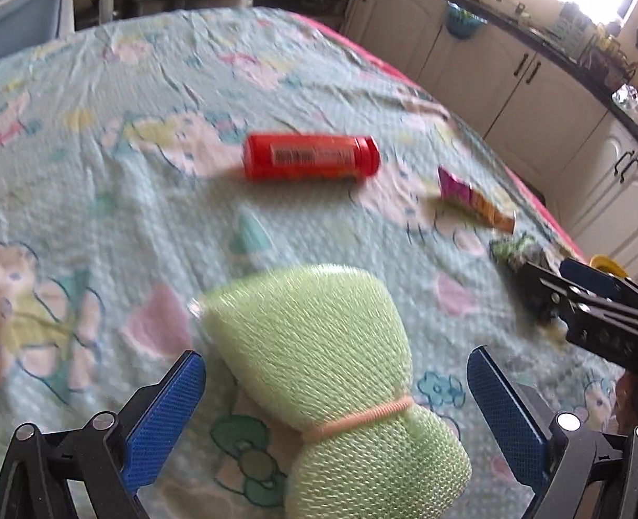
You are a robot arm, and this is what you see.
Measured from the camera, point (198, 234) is 16.9 centimetres away.
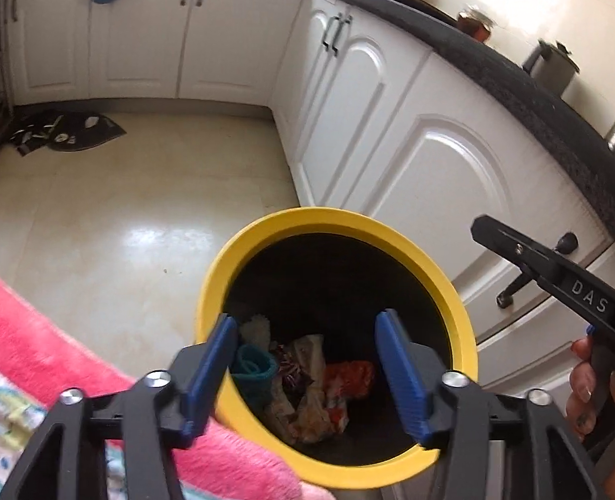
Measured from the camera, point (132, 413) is 6.0 centimetres away.
